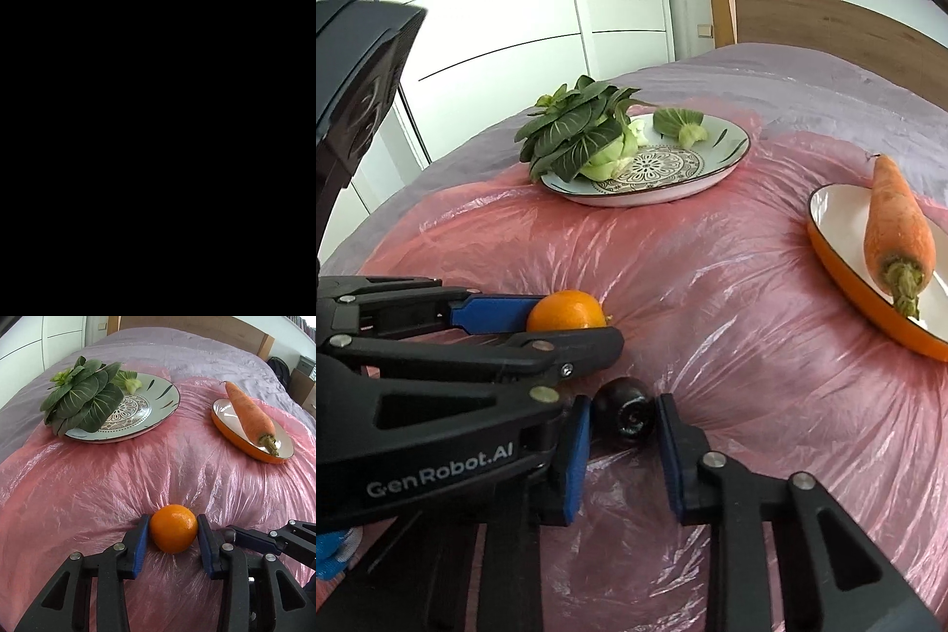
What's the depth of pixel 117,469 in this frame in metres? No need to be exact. 0.14 meters
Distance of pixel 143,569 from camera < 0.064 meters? No
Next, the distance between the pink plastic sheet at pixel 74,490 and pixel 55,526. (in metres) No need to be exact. 0.04 meters
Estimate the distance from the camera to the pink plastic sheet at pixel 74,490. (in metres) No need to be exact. 0.11 meters
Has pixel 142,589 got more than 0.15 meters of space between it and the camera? No
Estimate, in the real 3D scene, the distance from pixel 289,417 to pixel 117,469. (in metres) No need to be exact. 0.38 meters
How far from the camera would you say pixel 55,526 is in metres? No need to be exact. 0.09 meters
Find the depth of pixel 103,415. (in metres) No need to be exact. 0.14 meters
